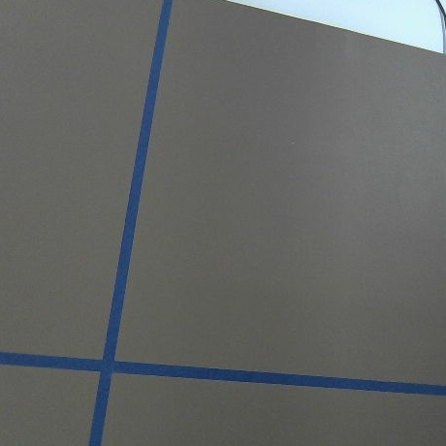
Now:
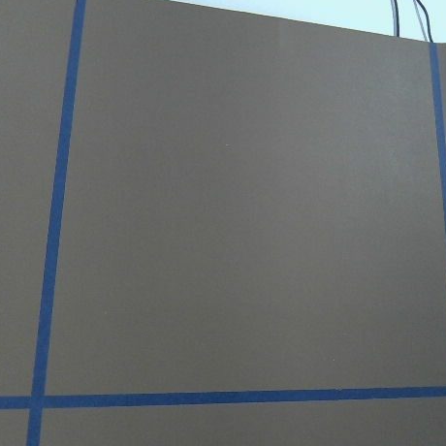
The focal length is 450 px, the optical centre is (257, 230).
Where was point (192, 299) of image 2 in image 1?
[253, 283]
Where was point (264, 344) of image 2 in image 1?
[316, 332]
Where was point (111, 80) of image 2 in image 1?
[192, 76]
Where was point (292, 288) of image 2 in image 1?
[345, 282]
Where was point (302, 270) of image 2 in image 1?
[355, 266]
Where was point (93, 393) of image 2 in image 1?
[159, 362]
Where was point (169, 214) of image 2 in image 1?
[236, 203]
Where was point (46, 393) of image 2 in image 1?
[116, 358]
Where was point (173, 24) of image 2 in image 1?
[249, 29]
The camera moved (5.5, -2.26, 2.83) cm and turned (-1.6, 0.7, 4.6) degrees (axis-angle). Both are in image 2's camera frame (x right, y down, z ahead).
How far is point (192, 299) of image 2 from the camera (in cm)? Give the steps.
In image 1: (253, 283)
Lens distortion: small
Without the rotation = (253, 283) rotated by (1.6, -0.7, -4.6) degrees = (251, 271)
Disparity in x = 251 - 192 = 59 px
Pixels from centre = 251 - 257 = -6 px
Depth = (focal length * move right - pixels from centre * move ahead) / disparity = (450 * 5.5 - (-6) * 2.83) / 59 = (2475 - (-16.98)) / 59 = 2491.98 / 59 = 42.2 cm
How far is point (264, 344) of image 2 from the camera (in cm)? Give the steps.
In image 1: (316, 332)
Lens distortion: small
Without the rotation = (316, 332) rotated by (1.6, -0.7, -4.6) degrees = (318, 314)
Disparity in x = 318 - 264 = 54 px
Pixels from centre = 318 - 257 = 61 px
Depth = (focal length * move right - pixels from centre * move ahead) / disparity = (450 * 5.5 - 61 * 2.83) / 54 = (2475 - 172.63) / 54 = 2302.37 / 54 = 42.6 cm
